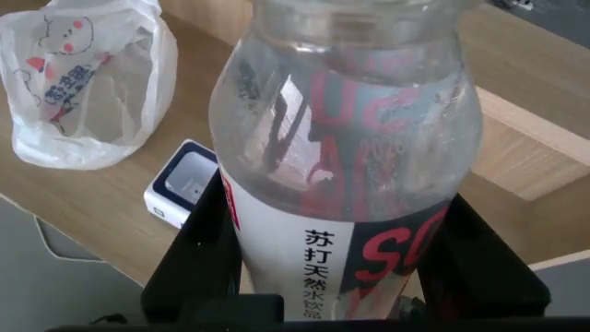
Query: Which one is closer up, the spot at (x=134, y=171) or the spot at (x=58, y=254)? Answer in a sentence.
Result: The spot at (x=134, y=171) is in front.
Query: The spot at (x=29, y=255) and the spot at (x=510, y=220): which is further from the camera? Answer in a sentence.
Result: That's the spot at (x=29, y=255).
Query: From where this photo was taken, how far away is the spot at (x=120, y=62)? Give it in cm. Tell me briefly.
Result: 60.5 cm, roughly.
